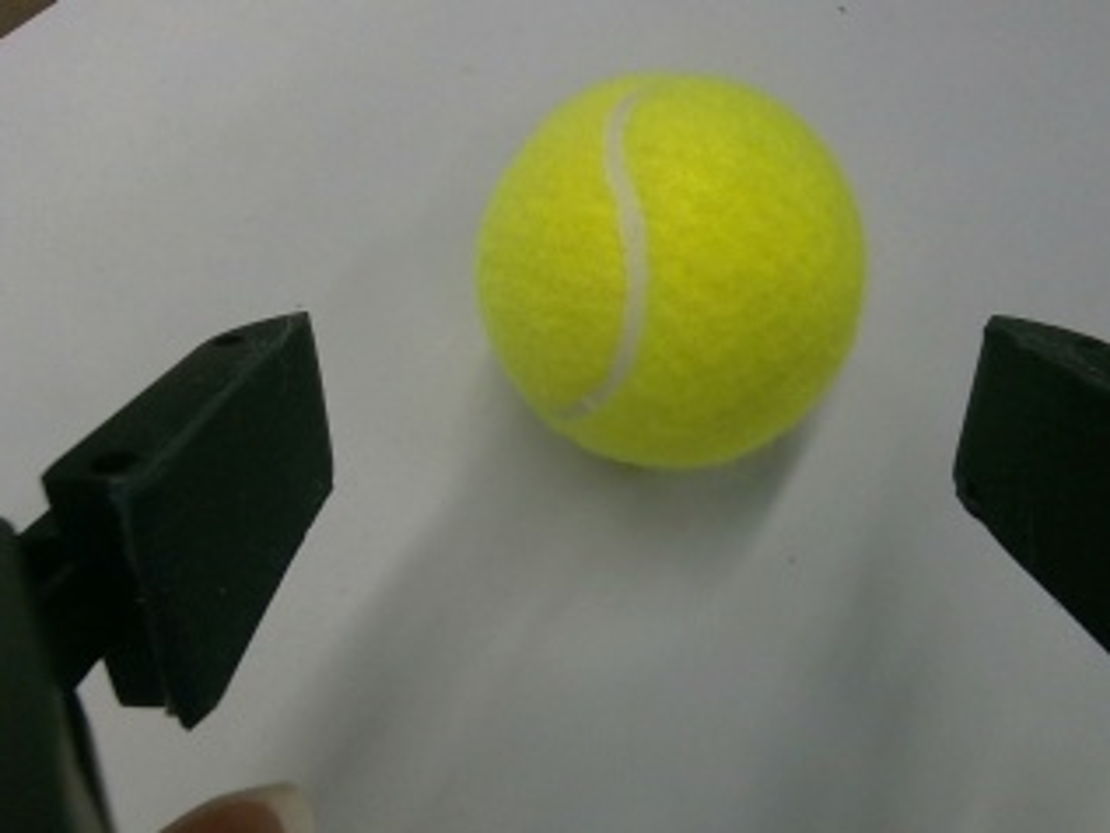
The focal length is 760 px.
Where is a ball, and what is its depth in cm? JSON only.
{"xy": [670, 267], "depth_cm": 10.4}
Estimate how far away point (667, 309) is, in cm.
10.6
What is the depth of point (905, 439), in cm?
16.6
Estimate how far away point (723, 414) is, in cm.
11.5
